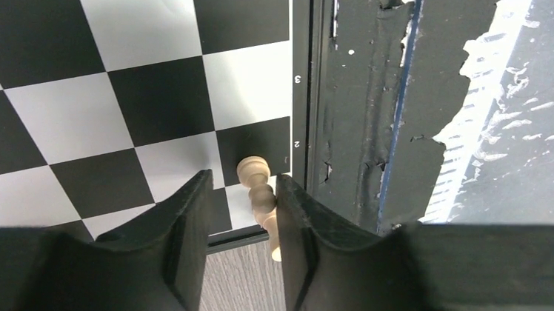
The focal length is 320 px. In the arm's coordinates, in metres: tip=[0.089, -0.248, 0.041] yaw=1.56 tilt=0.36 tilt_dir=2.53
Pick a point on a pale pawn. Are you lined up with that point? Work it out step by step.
Pale pawn: at (258, 193)
Going straight down, the gripper lands at: (240, 176)
Offset right in the picture: about 0.006 m
Offset up in the picture: about -0.001 m
Picture right, in the arm's axes = (cos(yaw), sin(yaw)) = (cos(1.56), sin(1.56)) = (0.011, 1.000)
Picture up, in the arm's axes = (-sin(yaw), cos(yaw)) = (-1.000, 0.011)
Move = offset right * picture right + offset up * picture up = 0.006 * (0.011, 1.000) + (-0.001) * (-1.000, 0.011) = (0.001, 0.006) m
Target = tip + move = (0.089, -0.248) + (0.001, 0.006) = (0.090, -0.242) m
Distance to move = sqrt(0.001^2 + 0.006^2) = 0.006 m
Lined up (within 0.02 m)? 0.006 < 0.02, so yes
